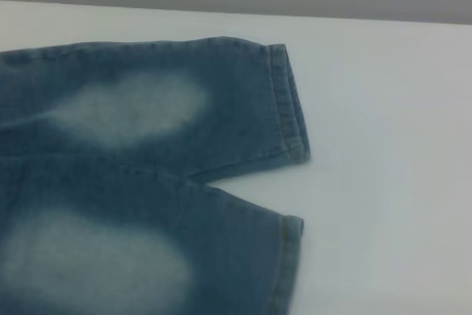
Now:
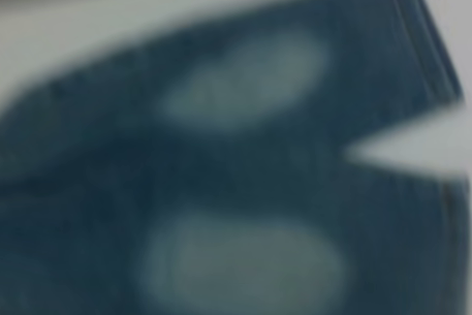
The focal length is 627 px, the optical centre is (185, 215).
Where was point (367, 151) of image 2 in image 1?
[227, 184]
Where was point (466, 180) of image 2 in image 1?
[302, 221]
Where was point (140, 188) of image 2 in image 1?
[12, 180]
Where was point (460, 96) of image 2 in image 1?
[308, 158]
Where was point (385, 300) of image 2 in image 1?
[220, 310]
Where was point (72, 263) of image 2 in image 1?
out of view
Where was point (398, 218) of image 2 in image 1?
[243, 243]
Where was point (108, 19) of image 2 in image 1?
[12, 25]
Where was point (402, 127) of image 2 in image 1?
[259, 170]
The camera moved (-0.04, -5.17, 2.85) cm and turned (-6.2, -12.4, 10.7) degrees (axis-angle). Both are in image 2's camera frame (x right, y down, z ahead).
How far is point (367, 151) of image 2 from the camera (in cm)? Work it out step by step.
Same point in image 1: (227, 184)
Lens distortion: small
With the camera's turn undone = (227, 184) rotated by (6.2, 12.4, -10.7) degrees = (355, 92)
Parallax in y = 92 - 151 = -59 px
Pixels from centre = 92 - 215 = -123 px
Depth = (focal length * move down - pixels from centre * move ahead) / parallax = (627 * (-5.17) - (-123) * 2.85) / (-59) = (-3241.59 - (-350.55)) / (-59) = -2891.04 / (-59) = 49.0 cm
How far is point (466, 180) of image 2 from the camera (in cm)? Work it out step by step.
Same point in image 1: (302, 221)
Lens distortion: small
With the camera's turn undone = (302, 221) rotated by (6.2, 12.4, -10.7) degrees = (444, 114)
Parallax in y = 114 - 180 = -66 px
Pixels from centre = 114 - 215 = -101 px
Depth = (focal length * move down - pixels from centre * move ahead) / parallax = (627 * (-5.17) - (-101) * 2.85) / (-66) = (-3241.59 - (-287.85)) / (-66) = -2953.74 / (-66) = 44.8 cm
